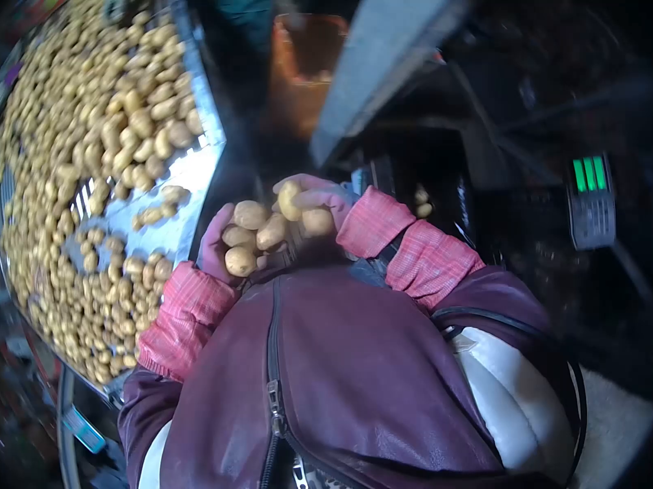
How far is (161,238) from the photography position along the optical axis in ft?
1.427

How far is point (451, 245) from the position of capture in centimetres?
31.2

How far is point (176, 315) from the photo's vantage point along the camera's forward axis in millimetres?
281

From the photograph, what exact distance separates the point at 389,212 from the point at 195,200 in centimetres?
31.7

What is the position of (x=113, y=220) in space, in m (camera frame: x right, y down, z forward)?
(-0.461, -0.053, 0.398)

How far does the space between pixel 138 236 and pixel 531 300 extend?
652 mm

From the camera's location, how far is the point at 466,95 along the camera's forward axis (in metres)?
1.340

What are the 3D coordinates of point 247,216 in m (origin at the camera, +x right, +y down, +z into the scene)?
(-0.110, -0.039, 0.337)

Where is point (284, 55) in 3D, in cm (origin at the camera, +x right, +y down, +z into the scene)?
(-10.3, -50.4, 52.1)

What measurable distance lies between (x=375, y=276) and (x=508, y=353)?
0.757 feet

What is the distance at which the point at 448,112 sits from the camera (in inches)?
51.97

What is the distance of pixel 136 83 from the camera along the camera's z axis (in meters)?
0.308

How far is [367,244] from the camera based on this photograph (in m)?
0.344

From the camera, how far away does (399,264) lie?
32.4 centimetres

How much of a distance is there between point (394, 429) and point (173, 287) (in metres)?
0.315

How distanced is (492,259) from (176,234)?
3.280ft

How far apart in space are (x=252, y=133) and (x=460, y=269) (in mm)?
973

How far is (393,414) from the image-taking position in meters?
0.109
